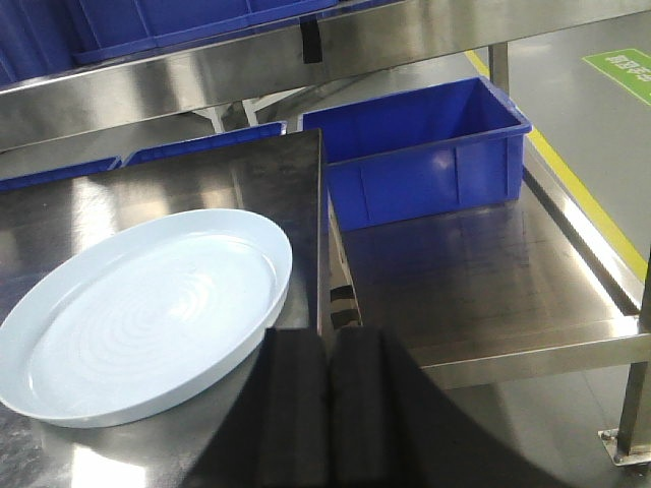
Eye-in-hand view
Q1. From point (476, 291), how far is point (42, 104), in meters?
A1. 0.725

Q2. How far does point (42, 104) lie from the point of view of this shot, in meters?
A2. 0.525

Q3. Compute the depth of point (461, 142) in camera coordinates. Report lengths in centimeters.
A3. 104.3

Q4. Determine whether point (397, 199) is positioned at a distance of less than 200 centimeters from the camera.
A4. yes

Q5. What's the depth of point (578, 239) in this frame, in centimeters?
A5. 96.2

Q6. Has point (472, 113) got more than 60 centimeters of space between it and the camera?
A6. yes

